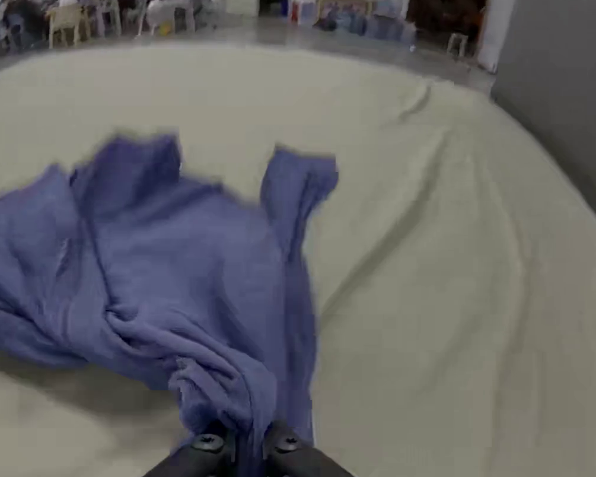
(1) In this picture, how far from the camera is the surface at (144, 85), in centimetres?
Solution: 68.0cm
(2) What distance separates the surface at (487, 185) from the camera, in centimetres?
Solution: 50.2cm
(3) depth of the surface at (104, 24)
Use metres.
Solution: 4.240m
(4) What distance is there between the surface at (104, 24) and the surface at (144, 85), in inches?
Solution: 217.3in
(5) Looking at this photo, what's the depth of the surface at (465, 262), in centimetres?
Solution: 35.1cm
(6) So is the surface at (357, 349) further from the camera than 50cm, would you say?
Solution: nope
